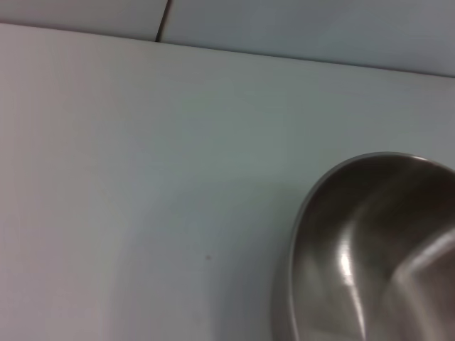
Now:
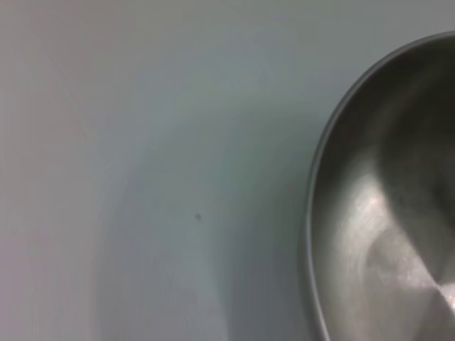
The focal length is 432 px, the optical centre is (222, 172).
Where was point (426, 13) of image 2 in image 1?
[395, 128]
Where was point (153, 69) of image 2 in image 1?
[187, 141]
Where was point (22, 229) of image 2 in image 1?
[78, 247]
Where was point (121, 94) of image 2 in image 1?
[161, 155]
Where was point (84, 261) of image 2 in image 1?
[119, 278]
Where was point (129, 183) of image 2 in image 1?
[158, 224]
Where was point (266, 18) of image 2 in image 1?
[274, 115]
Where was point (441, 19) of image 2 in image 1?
[406, 134]
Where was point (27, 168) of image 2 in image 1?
[86, 201]
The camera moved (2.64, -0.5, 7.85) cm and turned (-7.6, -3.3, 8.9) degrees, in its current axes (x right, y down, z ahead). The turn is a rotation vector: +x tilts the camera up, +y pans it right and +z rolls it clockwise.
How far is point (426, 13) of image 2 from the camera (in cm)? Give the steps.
In image 1: (395, 128)
Lens distortion: small
Without the rotation = (395, 128) rotated by (7.6, 3.3, -8.9) degrees = (416, 37)
Parallax in y = 37 - 13 = 24 px
Pixels from centre = 37 - 172 = -135 px
Depth = (focal length * move down - pixels from centre * move ahead) / parallax = (432 * (-0.5) - (-135) * 7.85) / 24 = (-216 - (-1059.75)) / 24 = 843.75 / 24 = 35.2 cm
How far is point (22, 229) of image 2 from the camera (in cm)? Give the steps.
In image 1: (78, 247)
Lens distortion: small
Without the rotation = (78, 247) rotated by (7.6, 3.3, -8.9) degrees = (116, 207)
Parallax in x = 116 - 22 = 94 px
Pixels from centre = 116 - 222 = -106 px
Depth = (focal length * move right - pixels from centre * move ahead) / parallax = (432 * 2.64 - (-106) * 7.85) / 94 = (1140.48 - (-832.1)) / 94 = 1972.58 / 94 = 21.0 cm
